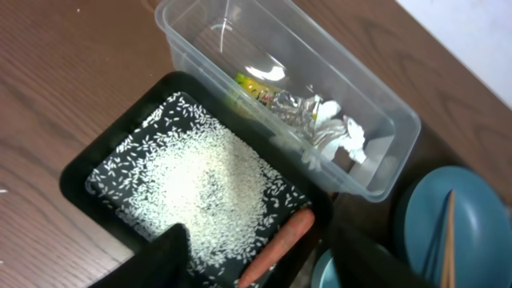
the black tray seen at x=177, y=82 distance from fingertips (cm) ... 27.9
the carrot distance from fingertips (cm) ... 24.4
